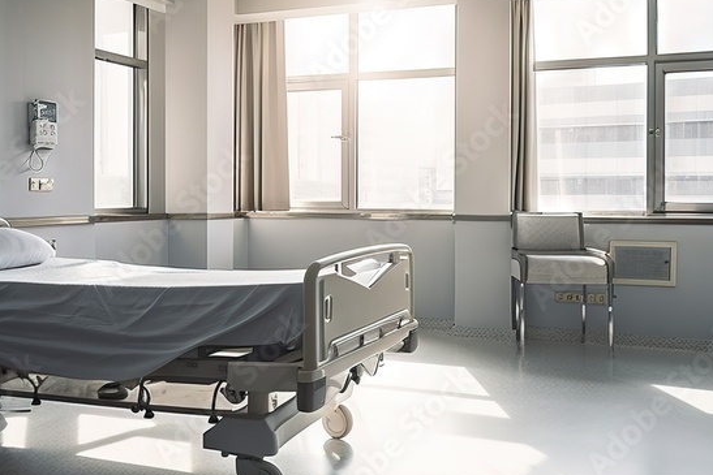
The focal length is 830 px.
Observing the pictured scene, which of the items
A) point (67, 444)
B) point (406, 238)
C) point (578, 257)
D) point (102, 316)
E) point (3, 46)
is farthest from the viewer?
point (406, 238)

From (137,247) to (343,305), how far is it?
3.38m

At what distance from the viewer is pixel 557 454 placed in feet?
11.3

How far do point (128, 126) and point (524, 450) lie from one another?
4.05m

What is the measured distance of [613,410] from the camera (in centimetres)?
413

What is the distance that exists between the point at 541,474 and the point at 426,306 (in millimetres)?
3420

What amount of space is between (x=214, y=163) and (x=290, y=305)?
11.9ft

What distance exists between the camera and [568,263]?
215 inches

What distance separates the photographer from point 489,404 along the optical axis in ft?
13.9

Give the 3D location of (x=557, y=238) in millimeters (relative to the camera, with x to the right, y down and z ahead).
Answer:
(1371, 6, 5813)

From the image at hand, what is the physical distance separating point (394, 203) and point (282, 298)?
410 centimetres

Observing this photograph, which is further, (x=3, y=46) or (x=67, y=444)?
(x=3, y=46)

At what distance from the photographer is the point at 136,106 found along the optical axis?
6.27 metres

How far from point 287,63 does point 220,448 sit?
4.72 metres

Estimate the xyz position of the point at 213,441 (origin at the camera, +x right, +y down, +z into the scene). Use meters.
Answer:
(-0.49, 0.70, 2.82)

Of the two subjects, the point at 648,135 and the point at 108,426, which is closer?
the point at 108,426

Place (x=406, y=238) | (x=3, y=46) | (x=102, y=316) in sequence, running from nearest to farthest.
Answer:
(x=102, y=316) < (x=3, y=46) < (x=406, y=238)

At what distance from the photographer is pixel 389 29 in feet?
22.0

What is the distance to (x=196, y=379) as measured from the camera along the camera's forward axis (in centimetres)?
287

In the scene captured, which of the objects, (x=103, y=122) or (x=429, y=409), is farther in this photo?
(x=103, y=122)

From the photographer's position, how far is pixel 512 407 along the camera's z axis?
13.7 feet

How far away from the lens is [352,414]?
398 cm

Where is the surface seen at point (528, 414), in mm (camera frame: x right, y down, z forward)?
(815, 845, 4047)
